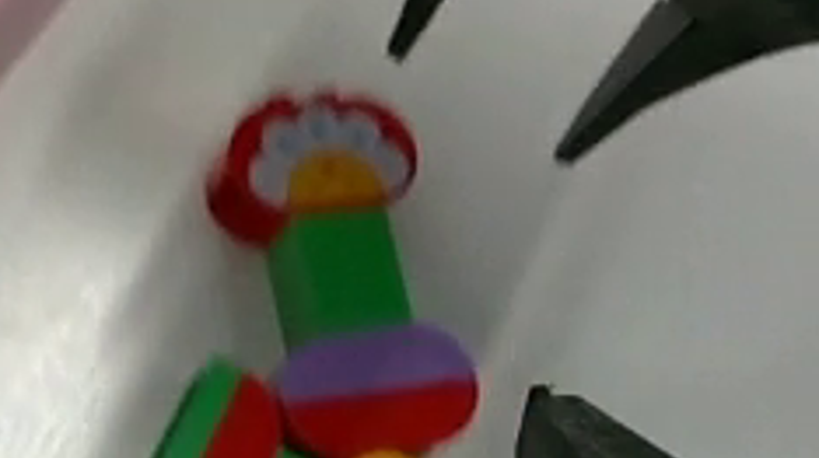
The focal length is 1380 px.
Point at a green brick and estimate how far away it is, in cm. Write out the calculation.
Pixel: (330, 263)
Endpoints: (274, 288), (397, 257)
Apparent size = √((397 − 274)² + (288 − 257)²) = 127 px
True size ≈ 3.9 cm
Distance from the camera = focal length × true size / apparent size = 1380 × 3.9 / 127 = 42.4 cm
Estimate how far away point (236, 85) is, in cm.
46.6
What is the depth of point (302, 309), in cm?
42.0
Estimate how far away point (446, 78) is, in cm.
49.1
